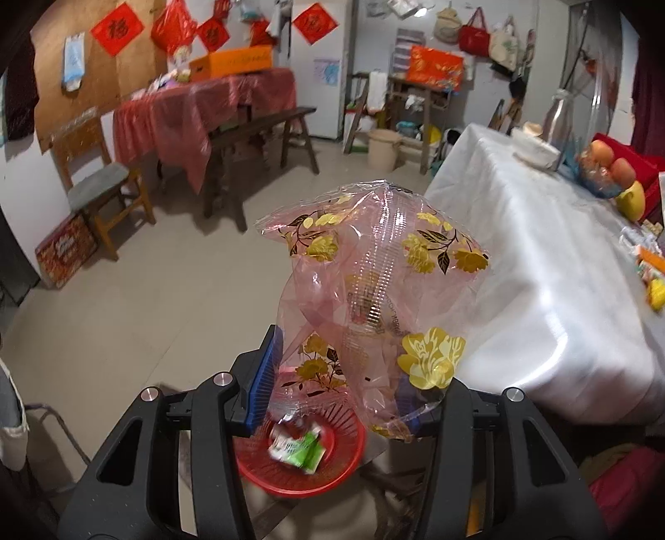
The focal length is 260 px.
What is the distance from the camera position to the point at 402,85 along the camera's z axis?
1.67m

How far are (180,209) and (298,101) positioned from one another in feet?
5.13

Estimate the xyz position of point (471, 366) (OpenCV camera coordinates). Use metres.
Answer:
(0.109, 0.080, 0.170)

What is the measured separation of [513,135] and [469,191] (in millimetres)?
168

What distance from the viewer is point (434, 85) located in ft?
5.05

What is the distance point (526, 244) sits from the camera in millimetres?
189

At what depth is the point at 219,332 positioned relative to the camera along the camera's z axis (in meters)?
0.86

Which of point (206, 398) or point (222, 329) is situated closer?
point (206, 398)

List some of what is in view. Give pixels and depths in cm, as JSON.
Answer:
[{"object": "tabletop", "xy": [540, 249], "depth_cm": 18.3}, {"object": "green-and-white wrapper", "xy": [299, 447], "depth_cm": 36.3}, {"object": "round red slotted basket", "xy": [349, 453], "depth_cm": 31.9}]

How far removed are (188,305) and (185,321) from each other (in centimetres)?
8.0

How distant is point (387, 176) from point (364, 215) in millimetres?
1900

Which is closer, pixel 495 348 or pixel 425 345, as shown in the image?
pixel 425 345

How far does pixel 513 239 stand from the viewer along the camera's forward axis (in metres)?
0.21

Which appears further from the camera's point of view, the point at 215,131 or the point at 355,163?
the point at 355,163

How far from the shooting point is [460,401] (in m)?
0.06

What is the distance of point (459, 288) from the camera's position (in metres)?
0.08

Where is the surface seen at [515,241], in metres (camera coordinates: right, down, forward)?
(0.177, -0.023, 0.201)

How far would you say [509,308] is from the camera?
17.4cm
